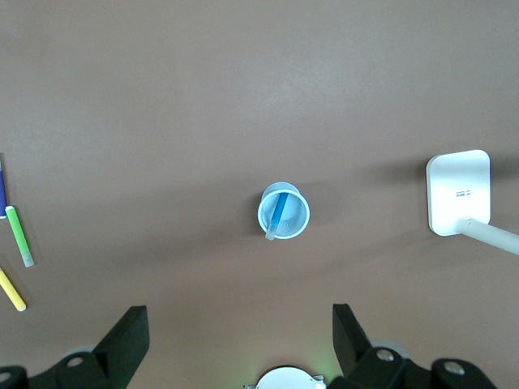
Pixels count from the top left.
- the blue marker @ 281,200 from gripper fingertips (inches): 16.9
